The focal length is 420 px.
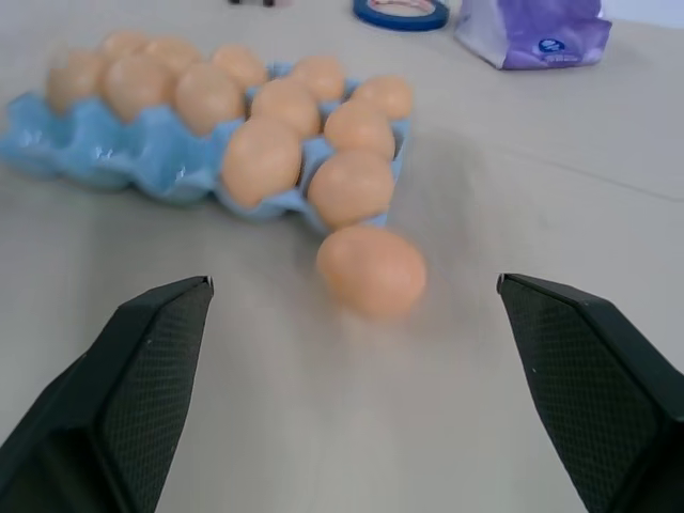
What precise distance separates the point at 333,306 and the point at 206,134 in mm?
133

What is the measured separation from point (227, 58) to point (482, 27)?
0.28m

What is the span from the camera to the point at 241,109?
266 mm

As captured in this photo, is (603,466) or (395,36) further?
(395,36)

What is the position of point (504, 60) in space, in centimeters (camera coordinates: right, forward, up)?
(16.4, 40.7, 18.8)

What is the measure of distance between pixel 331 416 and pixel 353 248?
0.07m

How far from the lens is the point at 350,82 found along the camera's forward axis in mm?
299

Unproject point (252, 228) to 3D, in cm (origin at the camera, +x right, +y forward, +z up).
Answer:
(-4.9, 24.7, 1.5)

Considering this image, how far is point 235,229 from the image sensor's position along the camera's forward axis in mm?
245

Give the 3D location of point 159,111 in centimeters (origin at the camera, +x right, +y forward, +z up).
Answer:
(-10.5, 24.9, 8.4)

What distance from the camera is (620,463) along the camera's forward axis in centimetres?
6.2

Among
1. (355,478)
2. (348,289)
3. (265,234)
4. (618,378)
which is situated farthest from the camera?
(265,234)

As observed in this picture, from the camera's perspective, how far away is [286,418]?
0.535 feet

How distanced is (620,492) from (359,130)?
217mm

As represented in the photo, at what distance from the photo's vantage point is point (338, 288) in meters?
0.19

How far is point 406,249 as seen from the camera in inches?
7.49

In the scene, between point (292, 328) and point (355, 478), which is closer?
point (355, 478)

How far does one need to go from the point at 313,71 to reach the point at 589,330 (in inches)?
10.48

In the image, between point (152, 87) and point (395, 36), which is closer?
point (152, 87)

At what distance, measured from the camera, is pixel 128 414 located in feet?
0.20

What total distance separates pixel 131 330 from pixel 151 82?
0.822ft

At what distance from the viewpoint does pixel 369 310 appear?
7.48 inches

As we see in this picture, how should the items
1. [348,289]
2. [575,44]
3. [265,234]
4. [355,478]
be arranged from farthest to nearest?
[575,44] → [265,234] → [348,289] → [355,478]
